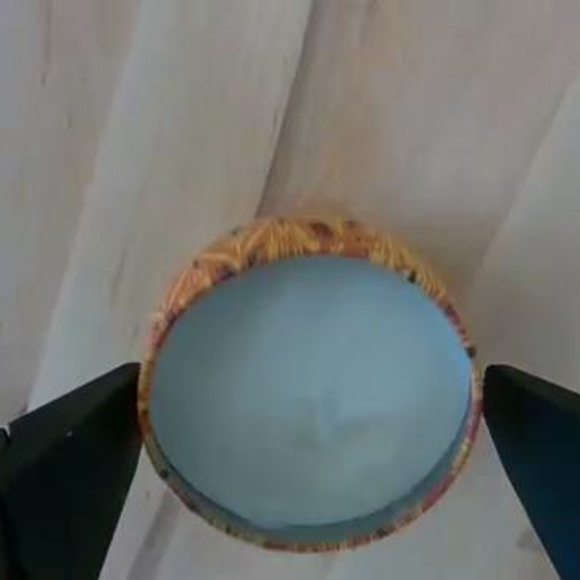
Which direction along each gripper axis, and how far, to get the fingertips on the small candle tin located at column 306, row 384? -> The small candle tin is 0.2 inches to the left, 0.3 inches up and 0.5 inches back.
